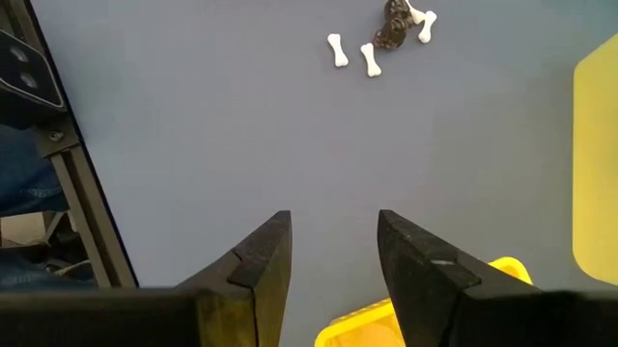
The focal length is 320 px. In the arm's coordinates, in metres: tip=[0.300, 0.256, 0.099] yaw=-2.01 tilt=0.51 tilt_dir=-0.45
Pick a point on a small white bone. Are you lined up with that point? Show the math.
Small white bone: at (374, 71)
Going straight down, the gripper lands at: (323, 224)
Error right in the image ≈ 0.037 m
Error up in the image ≈ 0.109 m
Image right, in the arm's axes = (cos(yaw), sin(yaw)) = (cos(-2.01), sin(-2.01)) = (-0.425, -0.905)
Image up, in the arm's axes = (-sin(yaw), cos(yaw)) = (0.905, -0.425)
Move = error right · image right + error up · image up = 0.037 · (-0.425, -0.905) + 0.109 · (0.905, -0.425) = (0.083, -0.080) m
Goal = tip + move = (0.300, 0.256) + (0.083, -0.080) = (0.383, 0.176) m
Length of the move = √(0.083² + (-0.080)²) = 0.115 m
Lined up (within 0.02 m)? 0.115 ≥ 0.02, so no
